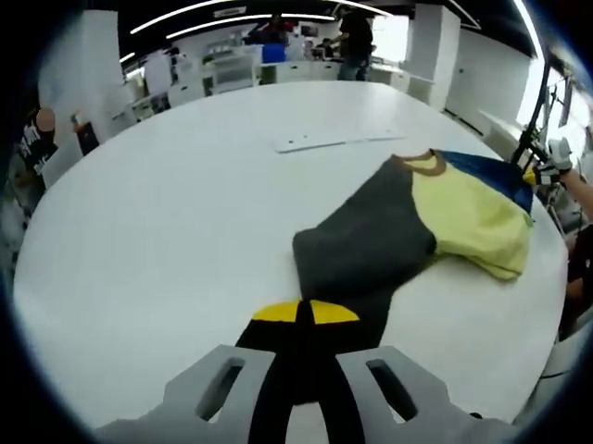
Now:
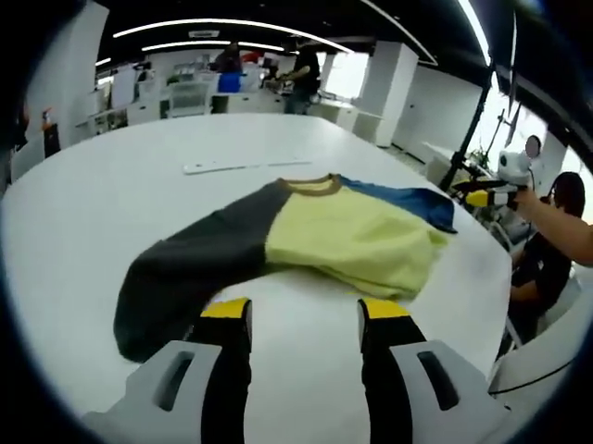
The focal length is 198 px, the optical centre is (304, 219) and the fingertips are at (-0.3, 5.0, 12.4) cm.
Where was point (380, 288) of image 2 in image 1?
[503, 272]
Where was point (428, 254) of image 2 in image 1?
[527, 238]
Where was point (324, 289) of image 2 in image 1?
[470, 276]
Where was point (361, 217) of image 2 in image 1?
[473, 200]
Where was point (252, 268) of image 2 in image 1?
[424, 260]
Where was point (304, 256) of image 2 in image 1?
[459, 246]
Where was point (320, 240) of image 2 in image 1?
[455, 226]
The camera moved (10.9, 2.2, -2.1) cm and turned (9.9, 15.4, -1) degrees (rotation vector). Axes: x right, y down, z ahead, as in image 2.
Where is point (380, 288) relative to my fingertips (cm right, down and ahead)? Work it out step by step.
In image 1: (503, 272)
Lens distortion: too large to triangulate
Estimated depth ≈ 20.0 cm
Right of the camera ≈ 8.6 cm
Down from the camera ≈ 7.8 cm
Offset = (right, down, depth) - fingertips = (8.6, 7.8, 20.0) - (-0.3, 5.0, 12.4) = (8.9, 2.8, 7.6) cm
Would closing now pinch that exact spot? no
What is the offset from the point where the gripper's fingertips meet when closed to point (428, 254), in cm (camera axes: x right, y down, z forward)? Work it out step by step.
In image 1: (527, 238)
Lens distortion: too large to triangulate
Estimated depth ≈ 23.1 cm
Right of the camera ≈ 17.2 cm
Down from the camera ≈ 5.0 cm
Offset = (right, down, depth) - fingertips = (17.2, 5.0, 23.1) - (-0.3, 5.0, 12.4) = (17.5, 0.0, 10.7) cm
Would closing now pinch that exact spot? no
